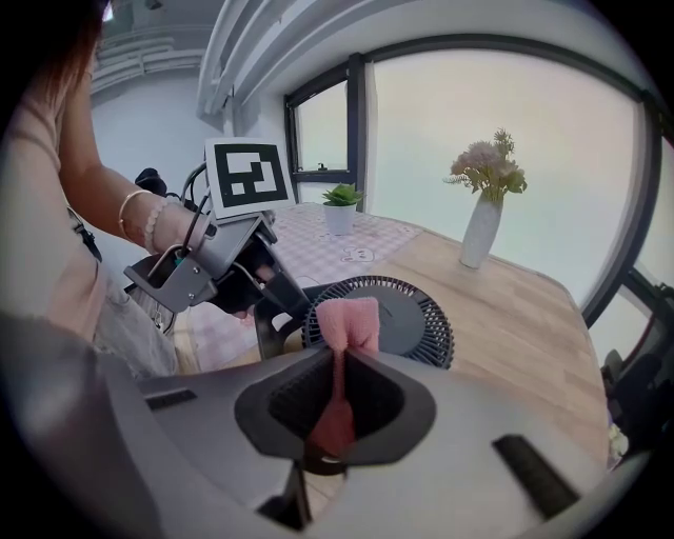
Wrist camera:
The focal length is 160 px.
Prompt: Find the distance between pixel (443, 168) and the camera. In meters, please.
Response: around 0.712 m

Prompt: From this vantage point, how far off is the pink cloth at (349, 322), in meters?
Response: around 0.112 m

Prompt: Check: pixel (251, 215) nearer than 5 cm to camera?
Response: no

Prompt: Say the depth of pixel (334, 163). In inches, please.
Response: around 48.1 in

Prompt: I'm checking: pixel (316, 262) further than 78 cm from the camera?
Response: no

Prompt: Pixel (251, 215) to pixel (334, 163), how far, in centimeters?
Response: around 141.7 cm

